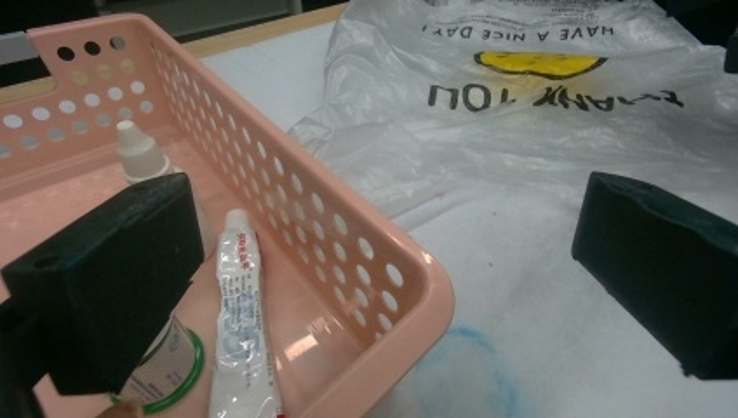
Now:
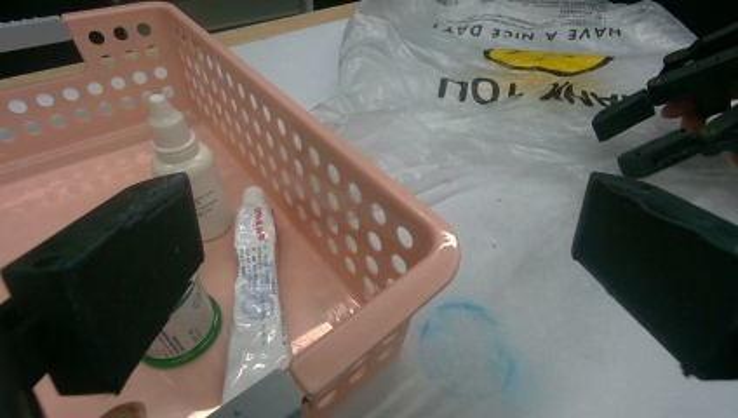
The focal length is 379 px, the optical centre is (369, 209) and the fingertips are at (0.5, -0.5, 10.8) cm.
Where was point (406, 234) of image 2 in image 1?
[395, 271]
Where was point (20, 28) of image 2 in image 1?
out of view
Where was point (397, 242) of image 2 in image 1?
[387, 279]
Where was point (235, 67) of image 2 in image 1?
[211, 84]
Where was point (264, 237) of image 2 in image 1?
[248, 265]
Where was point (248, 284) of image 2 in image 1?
[231, 319]
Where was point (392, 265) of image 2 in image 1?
[383, 301]
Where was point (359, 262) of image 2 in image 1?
[348, 293]
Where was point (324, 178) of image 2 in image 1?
[308, 206]
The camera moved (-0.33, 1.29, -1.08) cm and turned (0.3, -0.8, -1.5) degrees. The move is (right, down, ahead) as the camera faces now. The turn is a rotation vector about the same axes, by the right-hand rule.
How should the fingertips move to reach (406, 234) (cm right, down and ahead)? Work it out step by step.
Match in image 1: (395, 271)
Lens distortion: small
Corrected for the turn = (395, 271) rotated by (-0.3, 0.8, 1.5) degrees = (399, 274)
Parallax in y = 274 - 234 = 40 px
Pixels from centre = 274 - 209 = 65 px
Depth = (focal length * move down - pixels from centre * move ahead) / parallax = (379 * 1.29 - 65 * (-1.08)) / 40 = (488.91 - (-70.2)) / 40 = 559.11 / 40 = 14.0 cm
Right of the camera = (x - centre x) * depth / focal length = (406 - 369) * 14.0 / 379 = 1.4 cm
Down from the camera = (y - centre y) * depth / focal length = (234 - 209) * 14.0 / 379 = 0.9 cm
From the fingertips = (right, down, depth) - fingertips = (1.4, 0.9, 14.0) - (0.5, -0.5, 10.8) = (0.9, 1.4, 3.2) cm
Would closing now pinch that exact spot? no
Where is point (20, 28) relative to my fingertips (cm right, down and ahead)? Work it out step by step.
Match in image 1: out of view, so can't triangulate
Depth by eye ≈ 22.9 cm
Right of the camera = (x - centre x) * depth / focal length = (20 - 369) * 22.9 / 379 = -21.1 cm
Down from the camera = (y - centre y) * depth / focal length = (28 - 209) * 22.9 / 379 = -10.9 cm
From the fingertips = (right, down, depth) - fingertips = (-21.1, -10.9, 22.9) - (0.5, -0.5, 10.8) = (-21.6, -10.4, 12.1) cm
Would closing now pinch that exact spot? no
